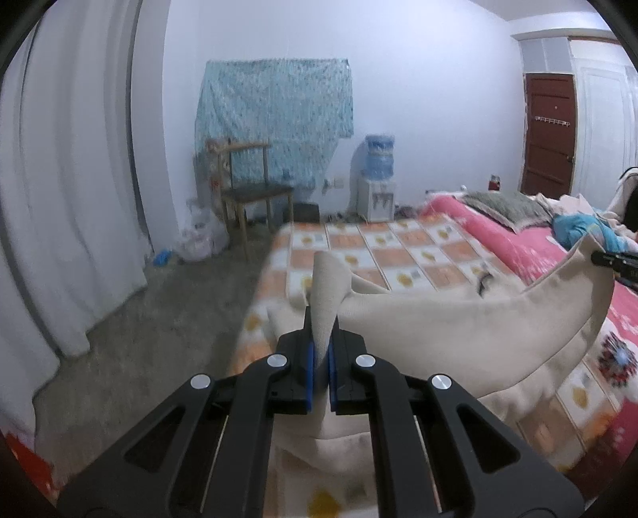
<question>Along the viewing direction, how far away is the spot at pixel (345, 394), in cm?</question>
<answer>Approximately 6 centimetres.</answer>
<question>Which sits in front relative to the camera, the spot at pixel (182, 274) or the spot at pixel (292, 378)?</question>
<answer>It looks like the spot at pixel (292, 378) is nearer.</answer>
<question>Which is the more distant of the spot at pixel (333, 139) and the spot at pixel (125, 207)?</question>
<answer>I'd go with the spot at pixel (333, 139).</answer>
<question>Distance from the spot at pixel (125, 207) to the spot at pixel (333, 139), in cm?</question>
<answer>Roughly 169 centimetres in a straight line.</answer>
<question>How far is the spot at pixel (182, 274) to the spot at pixel (292, 378), in cm?</question>
<answer>Just about 156 centimetres.</answer>
